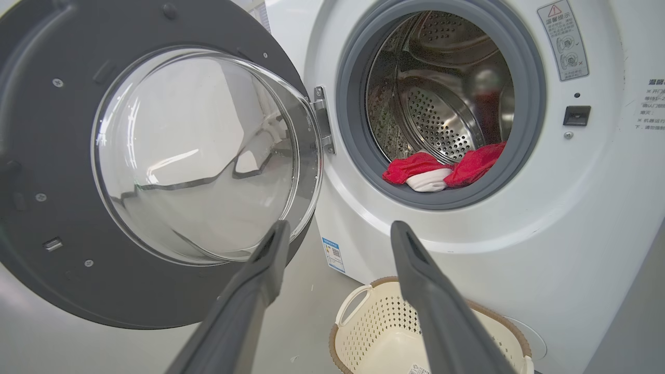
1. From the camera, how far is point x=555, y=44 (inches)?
Estimated at 10.2 in.
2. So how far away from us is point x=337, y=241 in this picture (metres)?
That's 0.686 m.
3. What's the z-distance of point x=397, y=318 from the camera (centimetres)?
Roughly 55.9 cm.
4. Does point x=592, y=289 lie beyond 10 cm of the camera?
yes
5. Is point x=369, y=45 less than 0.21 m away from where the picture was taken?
no
